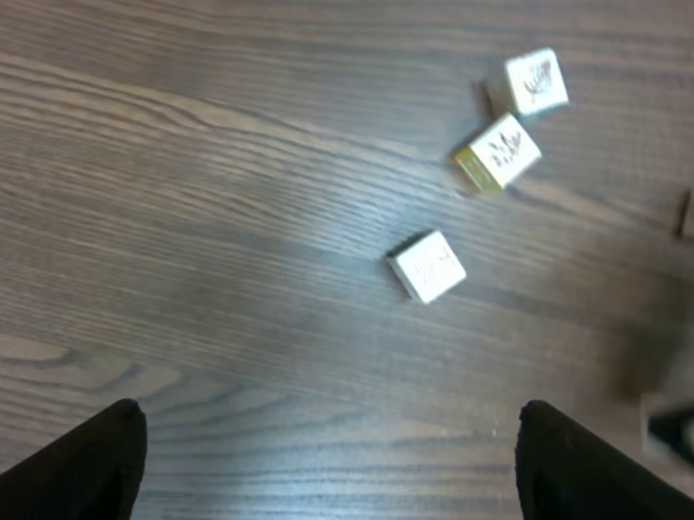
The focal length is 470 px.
<question>What's the distance to the point at (512,301) from the camera position?</question>
<answer>30.0 cm</answer>
<question>What distance is the point at (12,191) from the camera at?</question>
<answer>26.5 cm</answer>
<question>What's the depth to the point at (414,481)?</question>
<answer>29.6 cm</answer>
<question>Can you measure the point at (12,191) to the point at (370,194)?</question>
<answer>21.3 cm</answer>
<question>Based on this photo, what's the distance between the point at (373,387) and the point at (619,318)?</question>
<answer>16.4 cm</answer>
